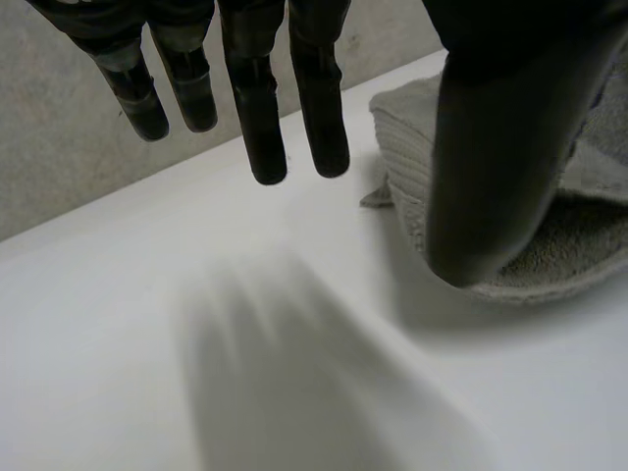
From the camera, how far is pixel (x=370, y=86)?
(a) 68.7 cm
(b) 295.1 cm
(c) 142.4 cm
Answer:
a
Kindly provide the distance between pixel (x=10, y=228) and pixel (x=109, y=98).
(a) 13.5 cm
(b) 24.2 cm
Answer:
b
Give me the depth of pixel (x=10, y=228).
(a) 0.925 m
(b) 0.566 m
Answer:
b
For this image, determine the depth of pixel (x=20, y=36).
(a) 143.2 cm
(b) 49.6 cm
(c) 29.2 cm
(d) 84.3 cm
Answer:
b
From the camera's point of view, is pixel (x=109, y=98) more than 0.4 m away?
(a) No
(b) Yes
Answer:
b
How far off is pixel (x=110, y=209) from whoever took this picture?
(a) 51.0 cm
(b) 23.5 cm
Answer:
a
